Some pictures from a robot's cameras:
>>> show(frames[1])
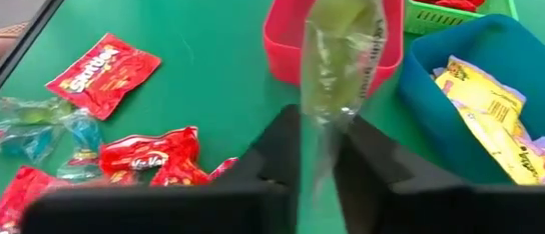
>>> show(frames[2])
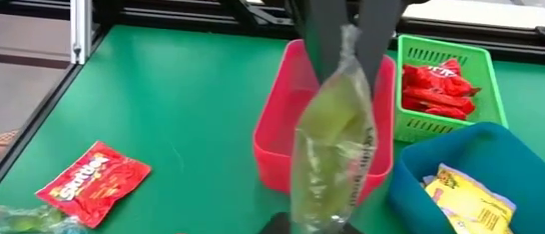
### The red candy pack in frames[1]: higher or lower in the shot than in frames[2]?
Higher.

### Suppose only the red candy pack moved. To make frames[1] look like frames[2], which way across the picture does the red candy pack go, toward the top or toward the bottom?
Toward the bottom.

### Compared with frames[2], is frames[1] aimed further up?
No.

